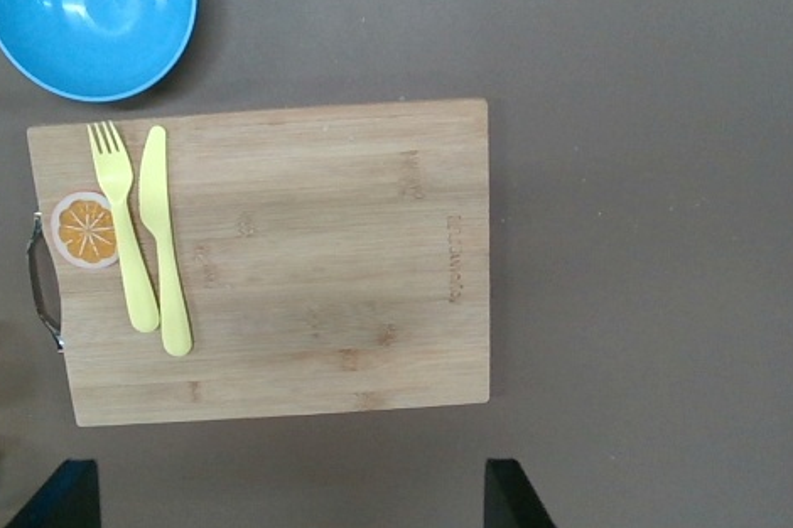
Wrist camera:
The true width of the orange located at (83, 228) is 4.5 cm.
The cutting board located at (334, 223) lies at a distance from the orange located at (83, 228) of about 18.3 cm.
